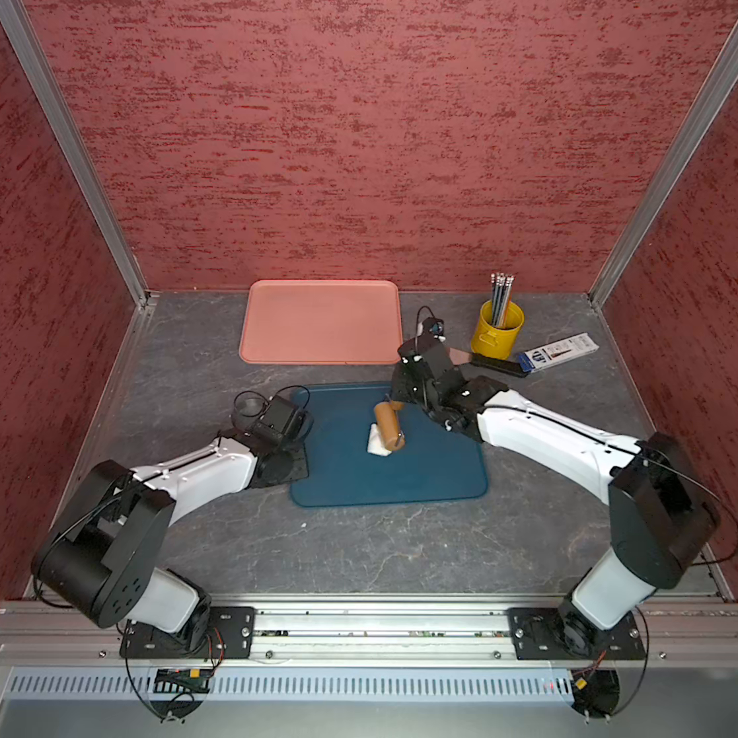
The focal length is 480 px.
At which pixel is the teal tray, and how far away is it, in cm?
(431, 462), 93.4 cm
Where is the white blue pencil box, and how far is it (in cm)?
(538, 357), 109.5 cm
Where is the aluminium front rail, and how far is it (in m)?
(696, 635), 0.770 m
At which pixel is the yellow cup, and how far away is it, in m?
(489, 340), 1.042 m
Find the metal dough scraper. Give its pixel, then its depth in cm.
(483, 361), 108.5 cm
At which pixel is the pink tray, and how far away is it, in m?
(286, 321), 1.181 m
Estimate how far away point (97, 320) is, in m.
1.070
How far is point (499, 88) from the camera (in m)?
0.867
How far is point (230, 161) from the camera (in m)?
0.985
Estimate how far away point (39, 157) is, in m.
0.870
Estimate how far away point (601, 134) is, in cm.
93.8
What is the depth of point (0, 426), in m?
0.775
